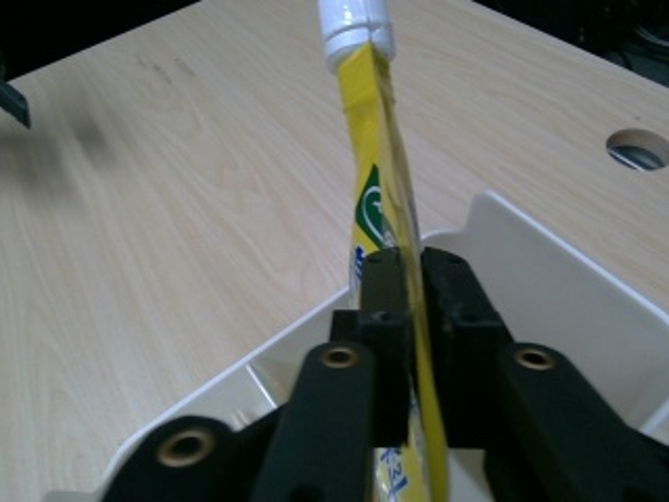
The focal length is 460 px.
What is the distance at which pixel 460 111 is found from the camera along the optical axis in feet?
1.33

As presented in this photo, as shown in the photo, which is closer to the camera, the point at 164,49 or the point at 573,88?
the point at 573,88

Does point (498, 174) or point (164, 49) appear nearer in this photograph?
point (498, 174)

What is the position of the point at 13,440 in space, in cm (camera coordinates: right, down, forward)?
(-19.6, 11.6, 29.2)

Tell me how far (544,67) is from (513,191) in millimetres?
168

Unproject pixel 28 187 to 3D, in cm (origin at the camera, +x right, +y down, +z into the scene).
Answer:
(-28.5, -6.0, 44.3)

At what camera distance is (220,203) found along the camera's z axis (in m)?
0.39

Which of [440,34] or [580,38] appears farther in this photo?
[580,38]

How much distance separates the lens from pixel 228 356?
29.9 centimetres

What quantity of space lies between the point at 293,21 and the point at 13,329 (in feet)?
1.43

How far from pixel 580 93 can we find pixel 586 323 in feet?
0.91

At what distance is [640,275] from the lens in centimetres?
28.3

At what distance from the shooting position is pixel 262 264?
340mm

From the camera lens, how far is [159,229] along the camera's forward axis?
0.38m

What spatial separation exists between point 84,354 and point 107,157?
8.30 inches

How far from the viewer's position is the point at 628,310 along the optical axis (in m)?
0.18

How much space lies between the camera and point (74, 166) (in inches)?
17.75
